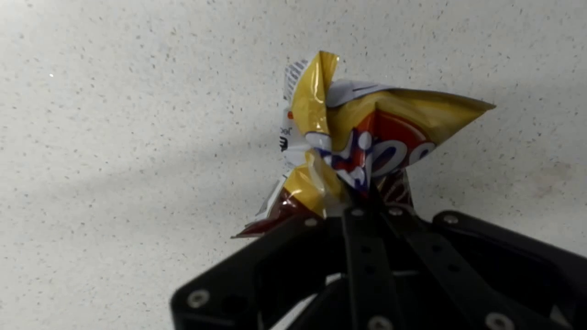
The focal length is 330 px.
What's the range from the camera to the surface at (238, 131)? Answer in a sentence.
The surface at (238, 131) lies at roughly 28.4 cm from the camera.
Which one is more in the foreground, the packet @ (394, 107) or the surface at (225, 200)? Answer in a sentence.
Of the packet @ (394, 107) and the surface at (225, 200), the one in front from the camera's view is the packet @ (394, 107).
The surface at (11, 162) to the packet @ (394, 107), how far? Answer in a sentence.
The distance separating the surface at (11, 162) and the packet @ (394, 107) is roughly 30.9 cm.
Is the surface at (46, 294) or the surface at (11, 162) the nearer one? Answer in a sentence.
Looking at the surface at (46, 294) and the surface at (11, 162), what sits nearer the lens is the surface at (11, 162).
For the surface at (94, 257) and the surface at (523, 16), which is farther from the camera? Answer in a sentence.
Of the surface at (94, 257) and the surface at (523, 16), the one sitting further away is the surface at (94, 257).
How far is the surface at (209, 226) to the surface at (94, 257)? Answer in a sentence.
The 3D distance between the surface at (209, 226) and the surface at (94, 257) comes to 11.2 cm.
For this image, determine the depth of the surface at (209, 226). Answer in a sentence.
Seen from the camera, the surface at (209, 226) lies at a depth of 31.2 cm.
